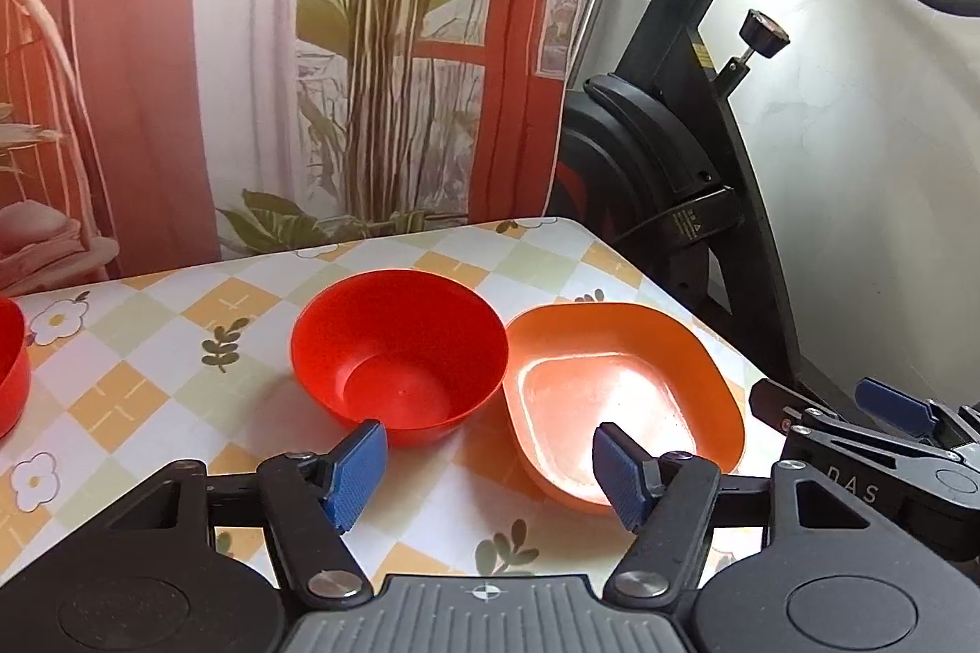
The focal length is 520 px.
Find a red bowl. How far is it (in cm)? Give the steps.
Location: (406, 350)
Edges: (333, 284), (466, 417)
Size in pixels = √((466 − 333)² + (417 − 284)²) = 188 px
Real size ≈ 11.0 cm
Distance from the camera = focal length × real size / size in pixels = 520 × 11.0 / 188 = 30.4 cm
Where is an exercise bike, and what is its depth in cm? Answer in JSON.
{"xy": [654, 168], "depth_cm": 61.0}
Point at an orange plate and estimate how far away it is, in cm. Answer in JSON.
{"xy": [584, 366], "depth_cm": 34.6}
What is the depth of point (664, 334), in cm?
35.0
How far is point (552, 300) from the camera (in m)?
0.399
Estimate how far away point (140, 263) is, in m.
0.461
